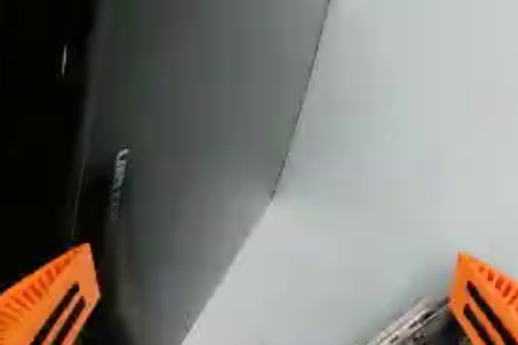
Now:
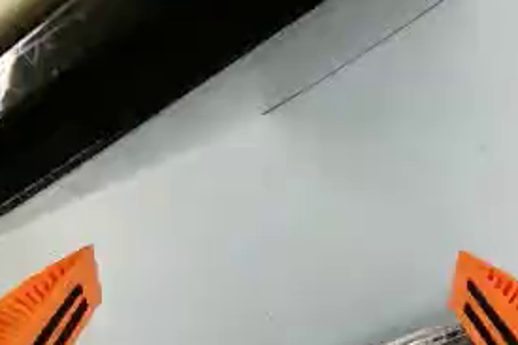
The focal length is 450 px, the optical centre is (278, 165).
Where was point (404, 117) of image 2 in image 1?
[317, 126]
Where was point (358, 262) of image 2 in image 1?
[321, 272]
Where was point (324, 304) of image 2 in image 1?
[304, 320]
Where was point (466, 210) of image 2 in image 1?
[402, 195]
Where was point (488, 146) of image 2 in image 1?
[402, 130]
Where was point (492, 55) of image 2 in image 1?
[377, 46]
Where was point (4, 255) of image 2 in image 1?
out of view
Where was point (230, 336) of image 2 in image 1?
out of view
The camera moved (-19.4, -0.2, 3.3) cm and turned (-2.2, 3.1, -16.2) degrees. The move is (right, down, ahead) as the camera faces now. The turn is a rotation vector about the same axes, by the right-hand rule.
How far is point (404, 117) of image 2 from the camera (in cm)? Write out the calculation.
In image 1: (317, 126)
Lens distortion: small
Without the rotation = (317, 126) rotated by (2.2, -3.1, 16.2) degrees = (305, 118)
Disparity in x = 305 - 404 = -99 px
Pixels from centre = 305 - 278 = 27 px
Depth = (focal length · move right - pixels from centre · move ahead) / disparity = (450 · (-19.4) - 27 · 3.3) / (-99) = (-8730 - 89.1) / (-99) = -8819.1 / (-99) = 89.1 cm
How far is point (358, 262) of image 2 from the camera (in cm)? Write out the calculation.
In image 1: (321, 272)
Lens distortion: small
Without the rotation = (321, 272) rotated by (2.2, -3.1, 16.2) degrees = (268, 258)
Disparity in x = 268 - 358 = -90 px
Pixels from centre = 268 - 278 = -10 px
Depth = (focal length · move right - pixels from centre · move ahead) / disparity = (450 · (-19.4) - (-10) · 3.3) / (-90) = (-8730 - (-33)) / (-90) = -8697 / (-90) = 96.6 cm
